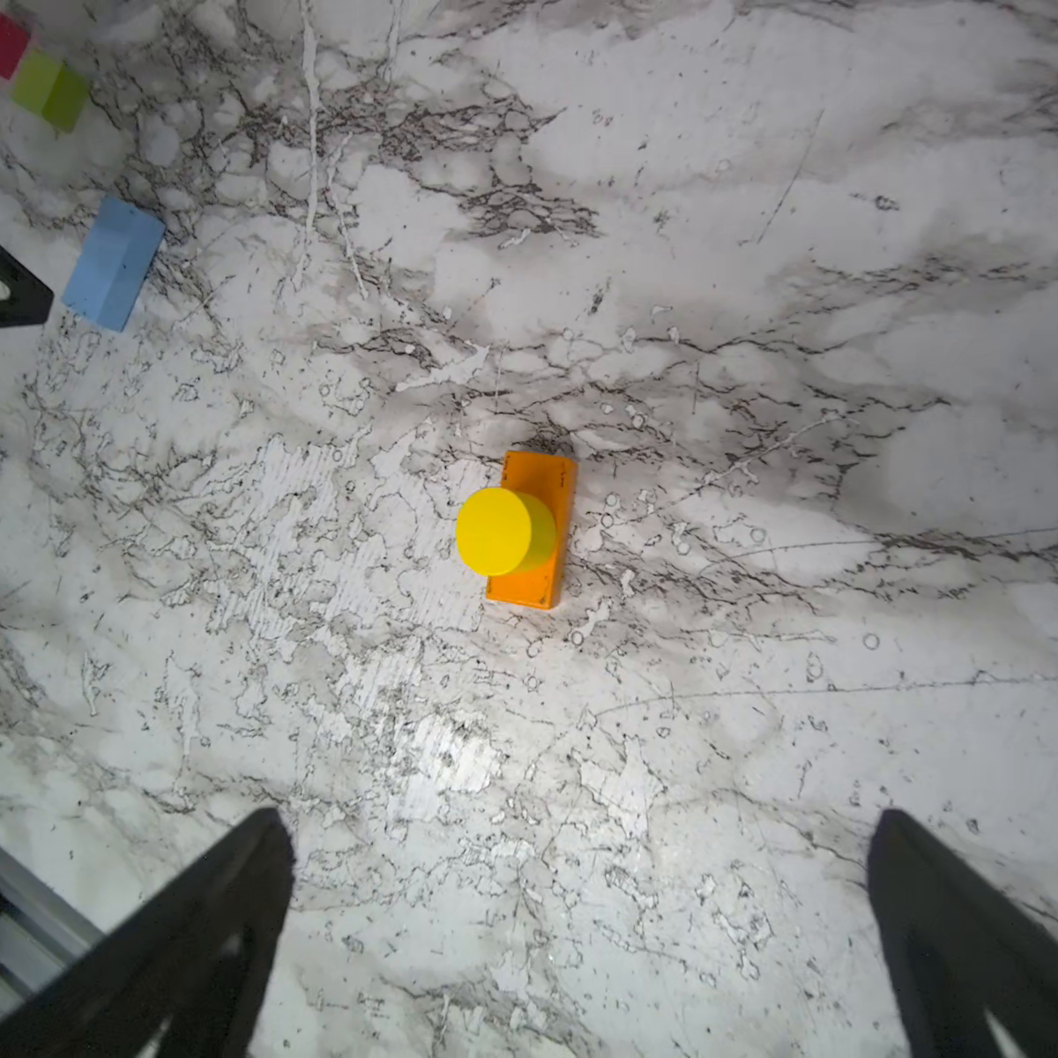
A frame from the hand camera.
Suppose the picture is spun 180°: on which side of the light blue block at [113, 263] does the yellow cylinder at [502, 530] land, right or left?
Left.

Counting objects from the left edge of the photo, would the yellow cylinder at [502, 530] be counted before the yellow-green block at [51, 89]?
No.

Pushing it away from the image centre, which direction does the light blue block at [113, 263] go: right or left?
Left.

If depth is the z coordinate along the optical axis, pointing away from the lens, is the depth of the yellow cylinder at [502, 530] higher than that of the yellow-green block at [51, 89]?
No.

